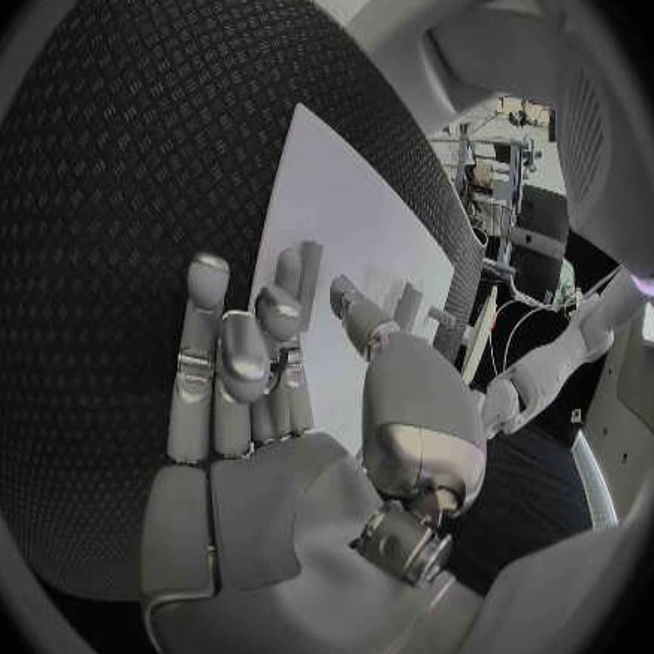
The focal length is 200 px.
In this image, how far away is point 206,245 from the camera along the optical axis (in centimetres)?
10.0

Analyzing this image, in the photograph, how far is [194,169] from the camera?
0.081m

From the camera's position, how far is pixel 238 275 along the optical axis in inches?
4.61

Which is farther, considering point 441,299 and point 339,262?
point 441,299

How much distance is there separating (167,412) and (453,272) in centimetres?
47.2

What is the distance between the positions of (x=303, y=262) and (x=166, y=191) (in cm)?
9.1

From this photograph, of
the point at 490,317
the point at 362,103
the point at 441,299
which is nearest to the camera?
the point at 362,103

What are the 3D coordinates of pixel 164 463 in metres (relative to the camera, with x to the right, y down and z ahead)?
(-0.129, 0.091, 0.115)

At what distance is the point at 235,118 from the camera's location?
8.3cm

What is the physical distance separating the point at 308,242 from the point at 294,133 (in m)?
0.061

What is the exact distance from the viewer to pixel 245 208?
10.7cm

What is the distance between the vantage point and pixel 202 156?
81mm

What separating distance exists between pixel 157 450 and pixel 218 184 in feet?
0.525

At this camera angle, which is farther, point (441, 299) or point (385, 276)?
point (441, 299)

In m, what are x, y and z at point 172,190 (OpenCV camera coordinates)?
(-0.083, -0.059, 0.077)

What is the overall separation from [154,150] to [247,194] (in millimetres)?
59

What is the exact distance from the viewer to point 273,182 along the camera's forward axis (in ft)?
0.366

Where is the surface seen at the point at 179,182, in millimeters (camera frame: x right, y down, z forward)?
(-79, -63, 79)

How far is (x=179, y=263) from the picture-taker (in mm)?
93

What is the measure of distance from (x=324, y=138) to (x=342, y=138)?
0.059 ft

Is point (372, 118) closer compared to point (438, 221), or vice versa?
point (372, 118)

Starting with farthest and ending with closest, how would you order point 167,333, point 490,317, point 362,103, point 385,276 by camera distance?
point 490,317, point 385,276, point 362,103, point 167,333

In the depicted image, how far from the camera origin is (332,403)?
0.215 m
